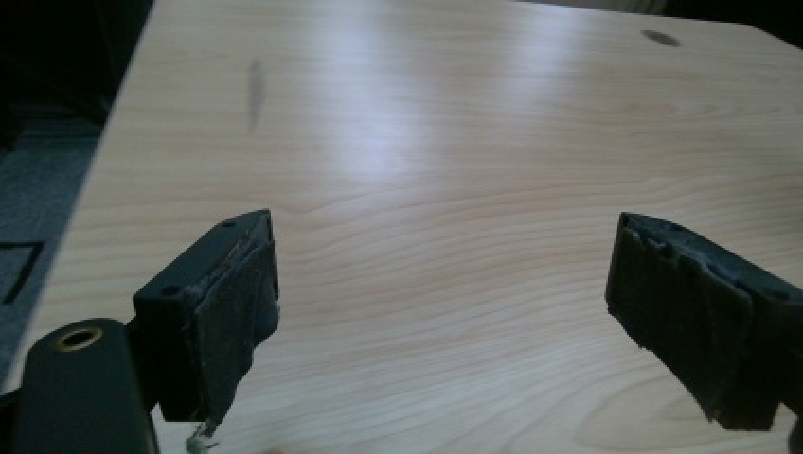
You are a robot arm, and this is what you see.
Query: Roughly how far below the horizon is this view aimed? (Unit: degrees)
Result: 45
